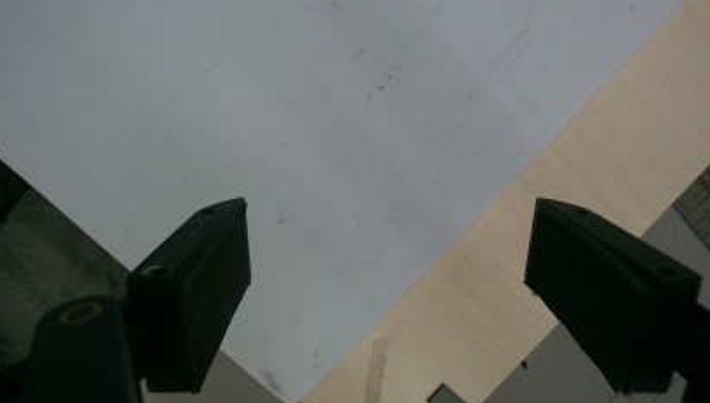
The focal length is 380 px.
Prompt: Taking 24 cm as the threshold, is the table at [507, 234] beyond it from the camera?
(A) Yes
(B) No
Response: A

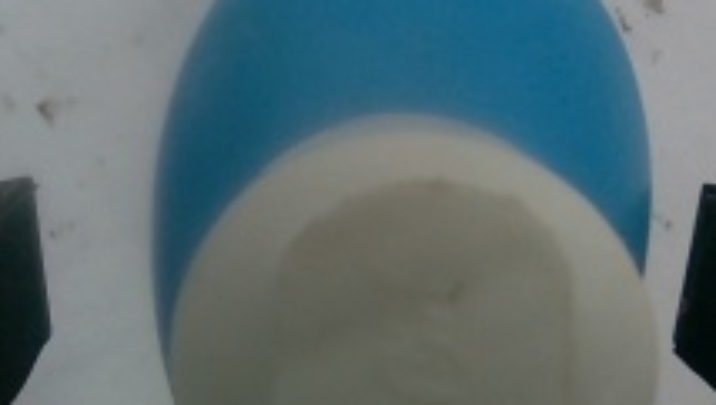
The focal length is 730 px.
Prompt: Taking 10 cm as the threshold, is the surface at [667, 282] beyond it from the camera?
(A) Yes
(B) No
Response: A

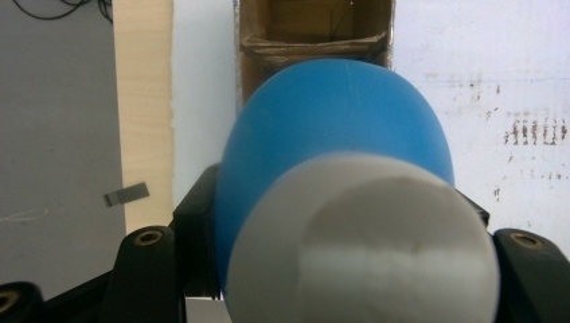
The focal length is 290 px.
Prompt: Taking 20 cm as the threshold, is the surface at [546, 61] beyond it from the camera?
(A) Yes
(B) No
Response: A

